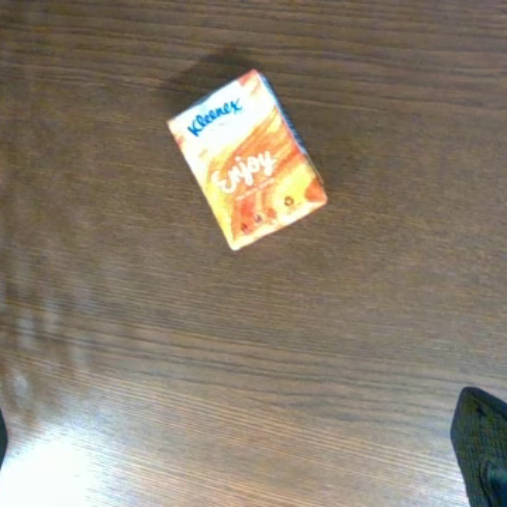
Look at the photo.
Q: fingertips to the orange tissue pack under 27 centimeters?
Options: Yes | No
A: Yes
